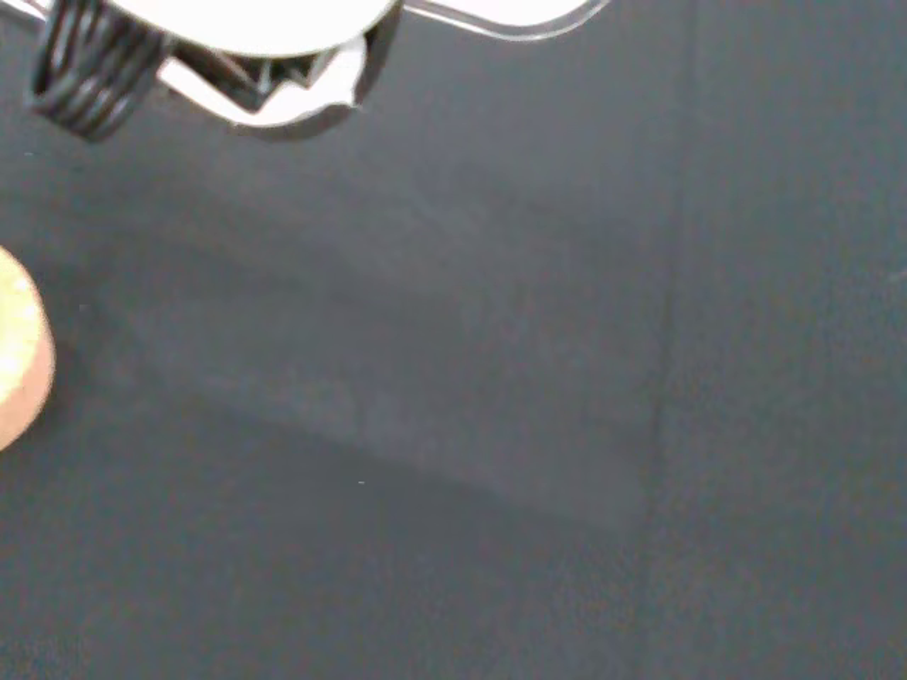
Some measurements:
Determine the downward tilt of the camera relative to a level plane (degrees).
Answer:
59
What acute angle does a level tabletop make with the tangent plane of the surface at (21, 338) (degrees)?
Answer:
4
